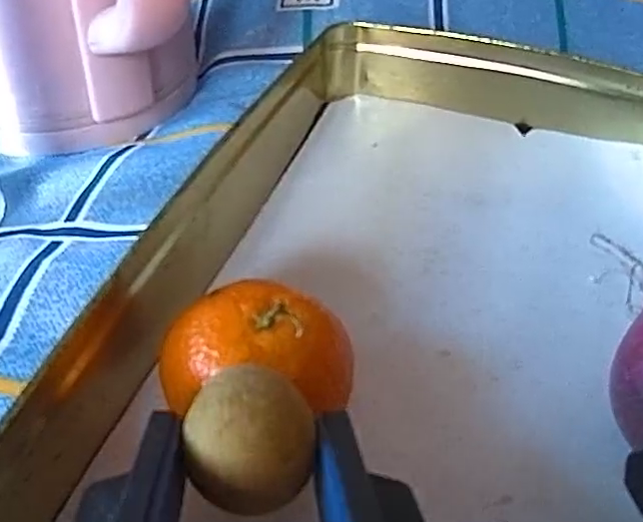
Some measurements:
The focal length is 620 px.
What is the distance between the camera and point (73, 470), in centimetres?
13.0 centimetres

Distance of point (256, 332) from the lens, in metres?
0.133 metres

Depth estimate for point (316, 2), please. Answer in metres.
0.334 metres

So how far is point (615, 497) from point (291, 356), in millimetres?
95 millimetres

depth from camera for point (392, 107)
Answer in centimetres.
28.7 centimetres

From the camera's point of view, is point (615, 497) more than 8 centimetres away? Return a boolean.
true

